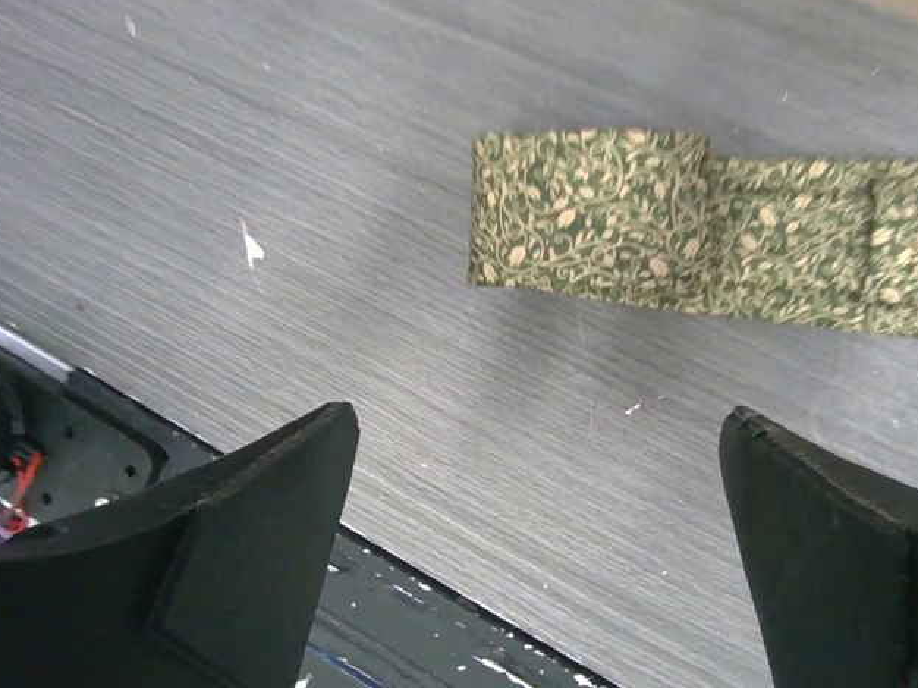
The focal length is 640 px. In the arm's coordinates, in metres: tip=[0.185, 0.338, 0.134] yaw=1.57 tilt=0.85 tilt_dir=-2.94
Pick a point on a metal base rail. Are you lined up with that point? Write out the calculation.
Metal base rail: pixel (8, 336)
Spot straight below the gripper: (601, 372)
Error right in the image ≈ -0.314 m
Error up in the image ≈ 0.014 m
Image right, in the arm's axes = (cos(yaw), sin(yaw)) = (cos(1.57), sin(1.57)) = (0.001, 1.000)
Image up, in the arm's axes = (-sin(yaw), cos(yaw)) = (-1.000, 0.001)
Move = error right × image right + error up × image up = -0.314 × (0.001, 1.000) + 0.014 × (-1.000, 0.001) = (-0.014, -0.314) m
New position = tip + move = (0.185, 0.338) + (-0.014, -0.314) = (0.171, 0.024) m
Distance to move = √((-0.014)² + (-0.314)²) = 0.314 m
Lined up (within 0.02 m)? 0.314 ≥ 0.02, so no
